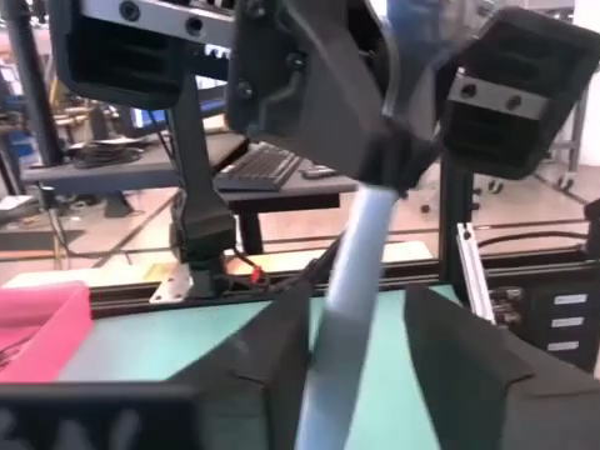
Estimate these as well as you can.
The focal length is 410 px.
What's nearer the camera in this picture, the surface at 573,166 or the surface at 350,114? surface at 350,114
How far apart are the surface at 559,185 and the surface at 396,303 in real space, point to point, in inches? 146
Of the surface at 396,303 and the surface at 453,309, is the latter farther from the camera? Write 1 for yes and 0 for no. 0
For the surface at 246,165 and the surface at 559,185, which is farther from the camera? surface at 559,185
